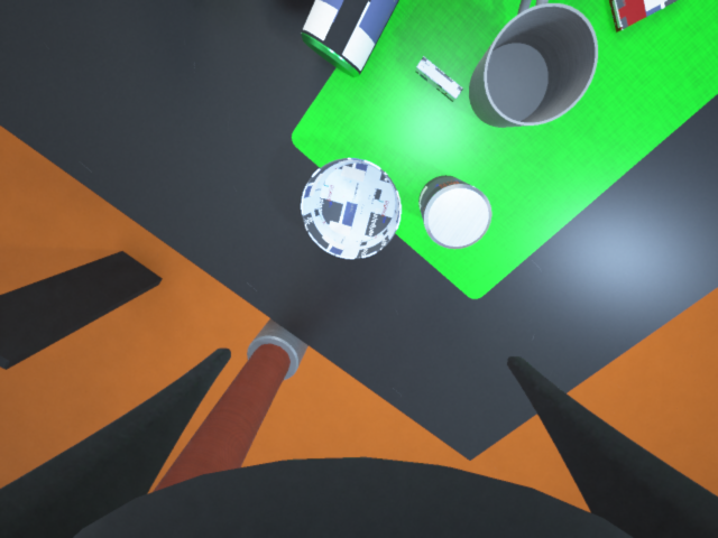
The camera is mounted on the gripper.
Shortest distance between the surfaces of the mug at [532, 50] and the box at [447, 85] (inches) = 0.4 inches
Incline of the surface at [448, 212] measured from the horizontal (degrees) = 0 degrees
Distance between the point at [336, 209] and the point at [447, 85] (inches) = 7.9 inches
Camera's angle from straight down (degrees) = 22 degrees
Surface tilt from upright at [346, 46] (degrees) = 59 degrees
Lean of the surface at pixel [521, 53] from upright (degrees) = 90 degrees
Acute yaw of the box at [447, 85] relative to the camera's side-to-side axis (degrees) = 35 degrees
